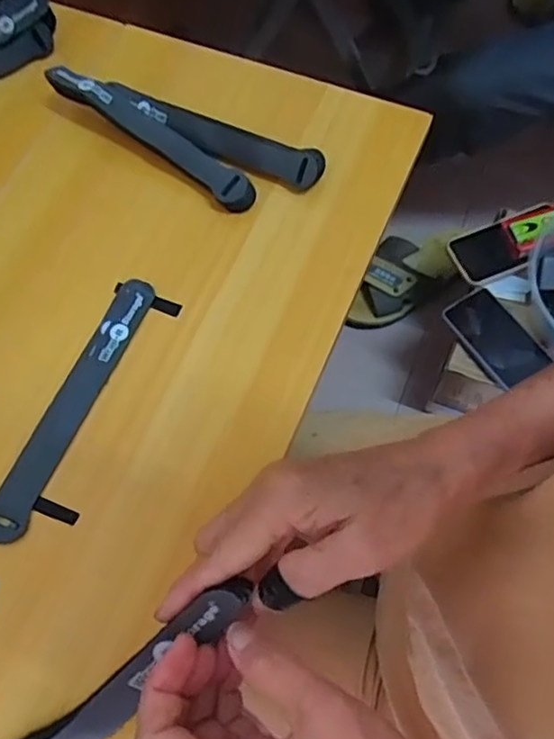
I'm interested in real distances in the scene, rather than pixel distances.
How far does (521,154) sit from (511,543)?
0.86 meters

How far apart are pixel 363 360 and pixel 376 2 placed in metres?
0.69

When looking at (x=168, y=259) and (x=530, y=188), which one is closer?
(x=168, y=259)

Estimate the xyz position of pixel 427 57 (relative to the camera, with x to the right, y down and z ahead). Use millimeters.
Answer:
(300, -624, 1218)

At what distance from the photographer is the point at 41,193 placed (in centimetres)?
55.2

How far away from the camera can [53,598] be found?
378 millimetres

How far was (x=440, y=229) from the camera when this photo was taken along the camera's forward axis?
1.06 meters

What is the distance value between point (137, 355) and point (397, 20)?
3.387ft

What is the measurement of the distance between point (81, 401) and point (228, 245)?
0.536 ft

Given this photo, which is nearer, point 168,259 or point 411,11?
point 168,259

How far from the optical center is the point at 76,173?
0.55m

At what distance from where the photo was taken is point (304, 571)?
0.24 meters

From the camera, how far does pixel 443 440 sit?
10.77 inches

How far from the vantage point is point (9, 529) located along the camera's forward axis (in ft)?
1.27

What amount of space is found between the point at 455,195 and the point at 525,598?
95.2 cm

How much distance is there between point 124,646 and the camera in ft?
1.23

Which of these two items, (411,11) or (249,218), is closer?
(249,218)

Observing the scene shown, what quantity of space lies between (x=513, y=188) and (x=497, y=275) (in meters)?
0.36

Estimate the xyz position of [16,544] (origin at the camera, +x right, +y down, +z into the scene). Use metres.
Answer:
(-0.165, 0.111, 0.386)

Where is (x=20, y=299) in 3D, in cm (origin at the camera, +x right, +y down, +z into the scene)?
(-22.7, -6.2, 54.1)

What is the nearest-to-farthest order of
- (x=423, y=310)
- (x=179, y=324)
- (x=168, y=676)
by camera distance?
1. (x=168, y=676)
2. (x=179, y=324)
3. (x=423, y=310)

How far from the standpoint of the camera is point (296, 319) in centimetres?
46.9

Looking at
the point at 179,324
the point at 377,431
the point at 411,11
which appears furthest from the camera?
the point at 411,11
